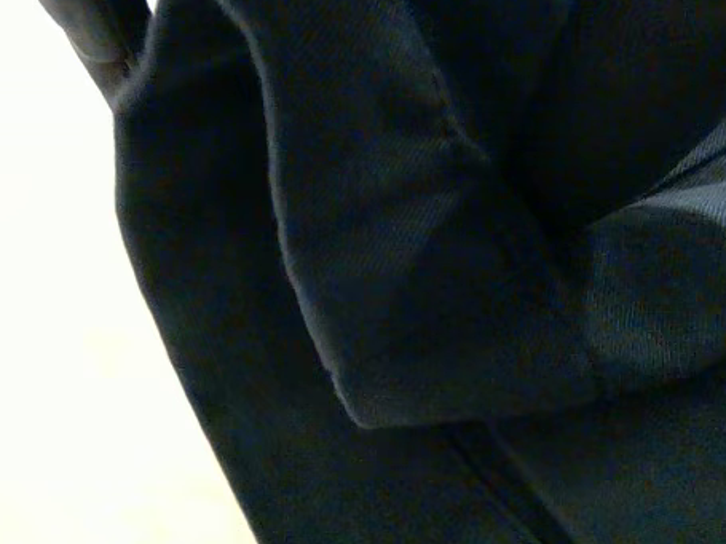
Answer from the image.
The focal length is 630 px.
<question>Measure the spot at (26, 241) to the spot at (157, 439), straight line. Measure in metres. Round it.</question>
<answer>0.25 m or so.</answer>
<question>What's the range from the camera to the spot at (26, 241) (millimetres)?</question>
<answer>Its depth is about 655 mm.</answer>
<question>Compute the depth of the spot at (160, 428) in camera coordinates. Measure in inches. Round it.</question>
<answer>Approximately 25 in.</answer>
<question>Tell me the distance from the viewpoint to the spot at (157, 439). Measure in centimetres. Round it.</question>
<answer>62 cm or so.</answer>
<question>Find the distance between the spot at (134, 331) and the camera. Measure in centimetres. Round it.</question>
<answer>64 cm from the camera.</answer>
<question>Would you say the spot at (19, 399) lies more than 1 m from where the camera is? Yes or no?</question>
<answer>no</answer>
